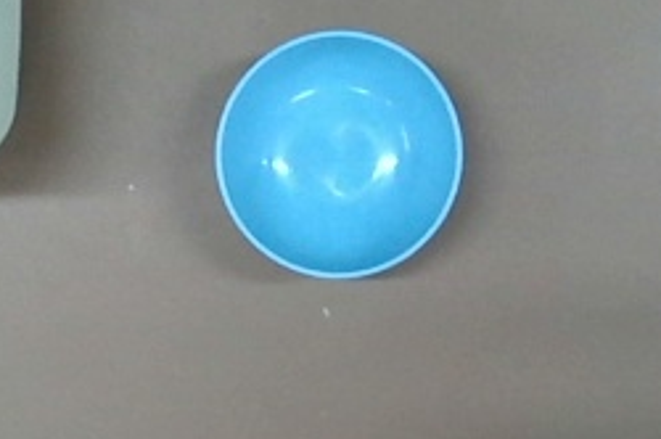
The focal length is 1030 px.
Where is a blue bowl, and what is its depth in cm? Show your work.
Location: (339, 128)
Endpoints: (218, 154), (461, 154)
Apparent size = 461 - 218 = 243 px
Physical size ~ 13.8 cm
Depth = focal length * physical size / apparent size = 1030 * 13.8 / 243 = 58.5 cm
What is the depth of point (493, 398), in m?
0.627
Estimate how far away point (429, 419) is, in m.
0.630
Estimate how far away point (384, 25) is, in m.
0.608
